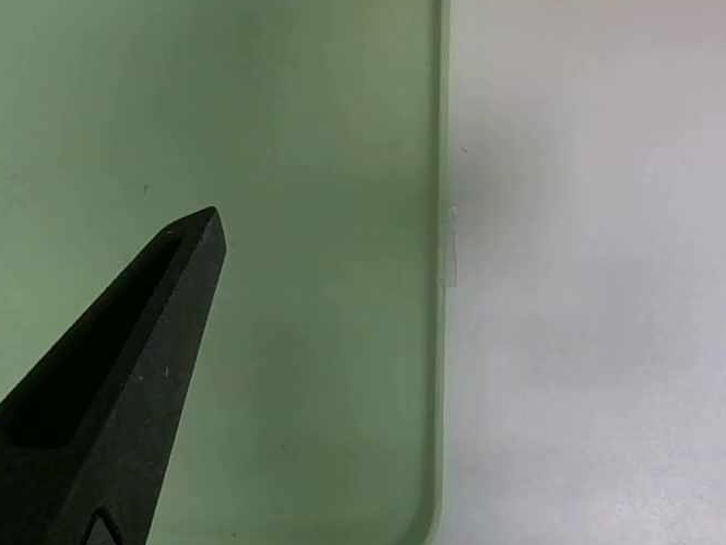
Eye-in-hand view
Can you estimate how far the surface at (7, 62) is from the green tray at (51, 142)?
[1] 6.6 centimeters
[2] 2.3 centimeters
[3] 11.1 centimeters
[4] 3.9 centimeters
4
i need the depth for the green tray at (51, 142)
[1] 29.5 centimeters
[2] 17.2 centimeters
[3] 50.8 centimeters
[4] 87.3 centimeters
1
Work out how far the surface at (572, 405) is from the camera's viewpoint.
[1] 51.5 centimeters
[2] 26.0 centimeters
2
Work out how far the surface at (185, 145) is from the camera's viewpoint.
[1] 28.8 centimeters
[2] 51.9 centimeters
1
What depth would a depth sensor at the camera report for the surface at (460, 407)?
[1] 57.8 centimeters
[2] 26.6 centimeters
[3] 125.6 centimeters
2
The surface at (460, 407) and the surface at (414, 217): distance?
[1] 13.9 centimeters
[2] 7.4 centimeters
2
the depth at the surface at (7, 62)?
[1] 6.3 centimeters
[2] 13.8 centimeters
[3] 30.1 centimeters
3
